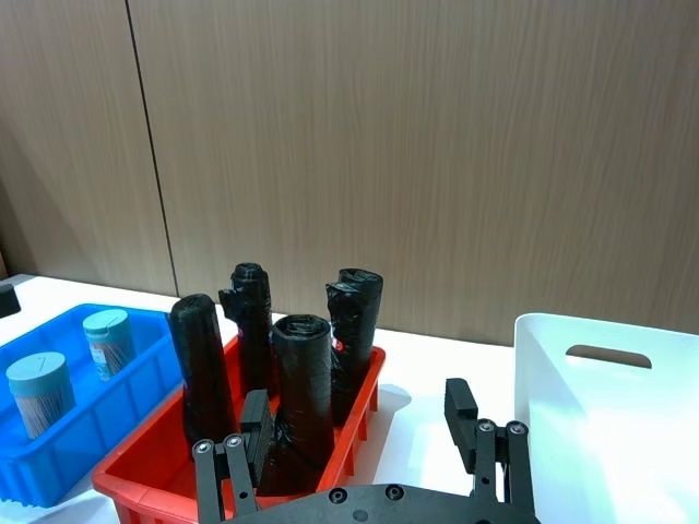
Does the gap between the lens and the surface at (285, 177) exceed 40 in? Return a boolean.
false
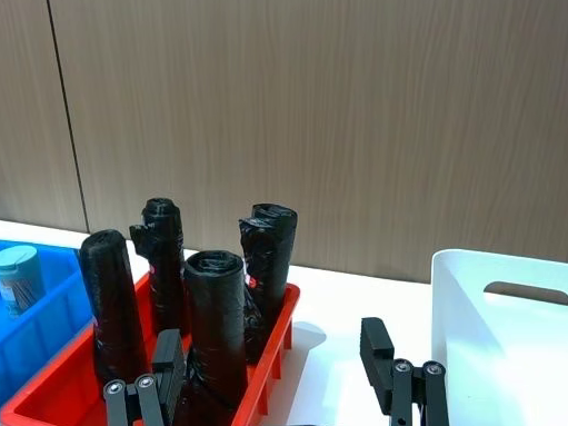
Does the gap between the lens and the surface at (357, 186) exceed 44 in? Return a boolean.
false
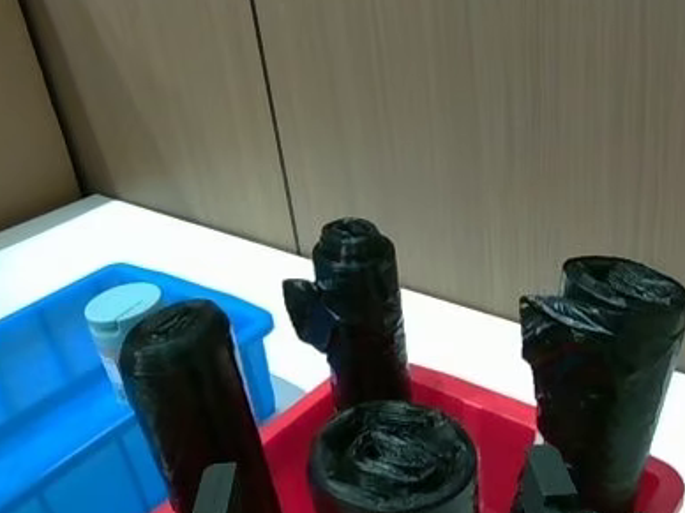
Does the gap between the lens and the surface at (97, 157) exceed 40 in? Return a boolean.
false
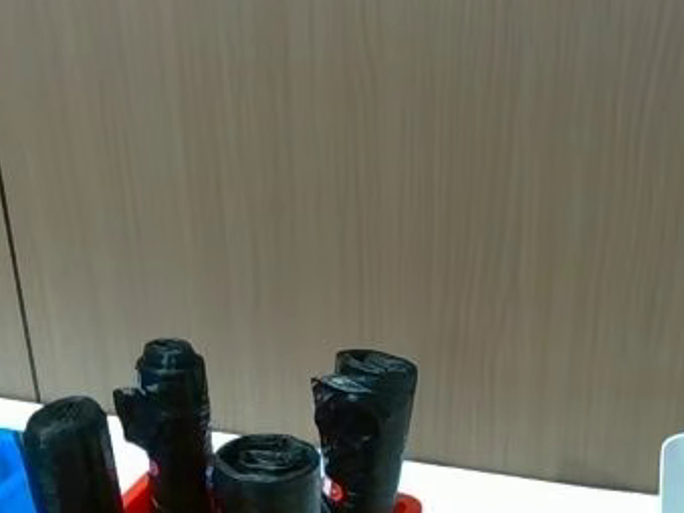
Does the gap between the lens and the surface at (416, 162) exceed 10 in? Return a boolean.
true
